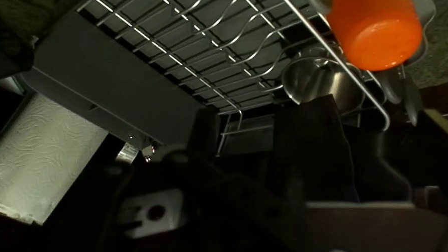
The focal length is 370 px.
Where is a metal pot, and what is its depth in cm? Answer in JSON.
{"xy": [321, 77], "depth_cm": 42.7}
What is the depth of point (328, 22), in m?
0.311
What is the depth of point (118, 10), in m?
0.478
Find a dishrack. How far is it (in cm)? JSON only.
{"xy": [200, 12], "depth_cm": 45.6}
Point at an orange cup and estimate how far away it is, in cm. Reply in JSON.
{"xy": [373, 10], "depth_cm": 26.6}
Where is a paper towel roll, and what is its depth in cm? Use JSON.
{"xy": [39, 158], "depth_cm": 56.9}
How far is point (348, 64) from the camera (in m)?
0.380
